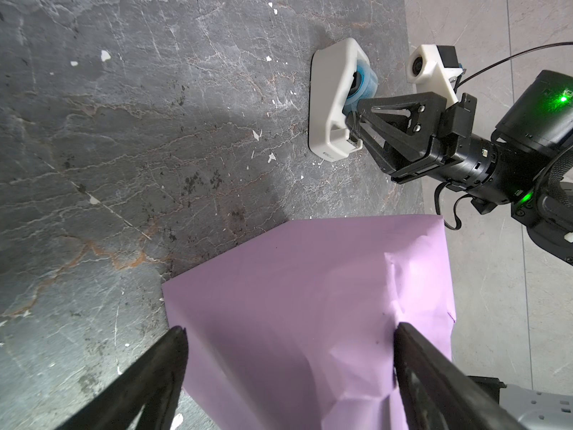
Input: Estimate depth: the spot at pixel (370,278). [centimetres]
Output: 9.7
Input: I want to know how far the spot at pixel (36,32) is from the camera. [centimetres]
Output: 11.6
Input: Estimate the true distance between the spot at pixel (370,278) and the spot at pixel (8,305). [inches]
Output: 6.3
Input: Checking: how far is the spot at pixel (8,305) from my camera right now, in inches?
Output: 4.4
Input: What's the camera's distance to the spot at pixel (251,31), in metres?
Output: 0.211
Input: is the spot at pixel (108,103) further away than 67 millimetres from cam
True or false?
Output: true
